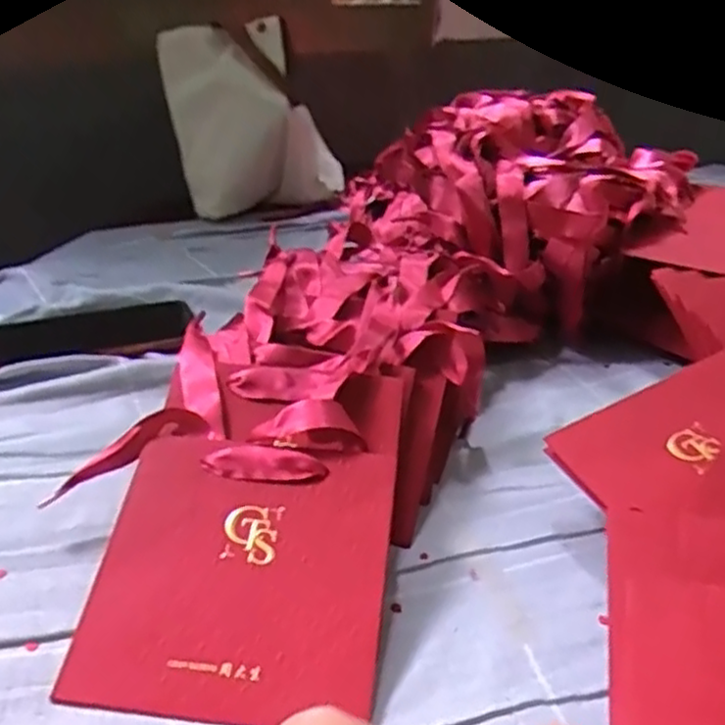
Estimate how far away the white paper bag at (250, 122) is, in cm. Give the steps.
Opposite edges: (192, 26), (236, 215)
Actual span: about 23.2 cm
Apparent span = sqrt((236 - 192)^2 + (215 - 26)^2) = 194 px
Focal length: about 720 px
Distance = focal length * actual span / apparent span = 720 * 23.2 / 194 = 86.1 cm
